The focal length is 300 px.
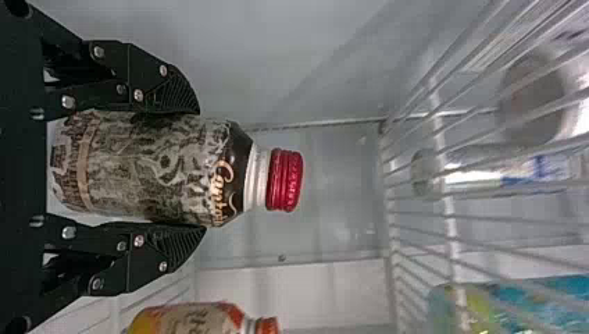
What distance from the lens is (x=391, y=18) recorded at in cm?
19.3

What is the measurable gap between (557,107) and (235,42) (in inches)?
7.21

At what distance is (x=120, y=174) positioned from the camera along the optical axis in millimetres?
135

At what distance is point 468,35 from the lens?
194 mm

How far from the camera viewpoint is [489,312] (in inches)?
9.36

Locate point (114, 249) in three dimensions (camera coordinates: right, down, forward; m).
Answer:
(-0.066, 0.030, 0.108)

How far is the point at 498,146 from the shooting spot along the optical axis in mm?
276

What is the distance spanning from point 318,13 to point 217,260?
355 millimetres

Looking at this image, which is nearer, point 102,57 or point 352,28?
point 102,57

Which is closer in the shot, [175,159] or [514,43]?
[175,159]

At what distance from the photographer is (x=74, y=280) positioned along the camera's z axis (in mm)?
98

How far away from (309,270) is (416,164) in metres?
0.209

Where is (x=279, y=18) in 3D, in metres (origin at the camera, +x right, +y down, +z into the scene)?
(-0.012, -0.090, 0.184)

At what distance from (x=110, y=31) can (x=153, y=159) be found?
10.6 centimetres

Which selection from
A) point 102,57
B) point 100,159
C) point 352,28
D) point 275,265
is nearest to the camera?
point 102,57

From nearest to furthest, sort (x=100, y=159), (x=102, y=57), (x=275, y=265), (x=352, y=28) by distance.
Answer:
(x=102, y=57)
(x=100, y=159)
(x=352, y=28)
(x=275, y=265)

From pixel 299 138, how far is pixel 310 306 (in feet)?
0.762

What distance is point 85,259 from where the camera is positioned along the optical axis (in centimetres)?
10.6

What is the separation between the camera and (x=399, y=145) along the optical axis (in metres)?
0.383

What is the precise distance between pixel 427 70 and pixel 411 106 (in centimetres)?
4.0

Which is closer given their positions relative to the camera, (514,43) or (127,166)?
(127,166)

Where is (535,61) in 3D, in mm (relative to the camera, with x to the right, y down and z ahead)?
(112, -49, 141)

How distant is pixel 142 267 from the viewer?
12.1 cm
